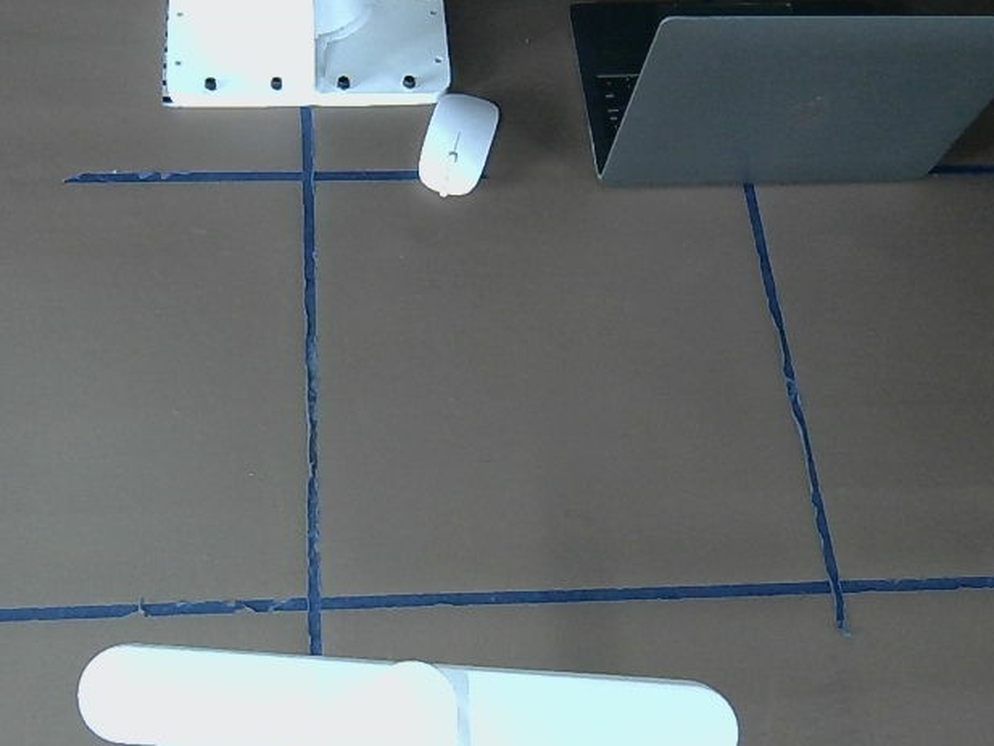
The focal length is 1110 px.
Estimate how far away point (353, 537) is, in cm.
85.9
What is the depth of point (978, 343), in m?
0.960
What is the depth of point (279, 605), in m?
0.837
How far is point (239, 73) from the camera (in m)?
1.023
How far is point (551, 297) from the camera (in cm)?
96.0
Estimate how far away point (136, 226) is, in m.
0.967
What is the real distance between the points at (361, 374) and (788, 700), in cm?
41.4
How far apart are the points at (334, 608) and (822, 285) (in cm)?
51.5
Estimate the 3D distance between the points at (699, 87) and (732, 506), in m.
0.331
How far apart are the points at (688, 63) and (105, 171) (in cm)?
50.2
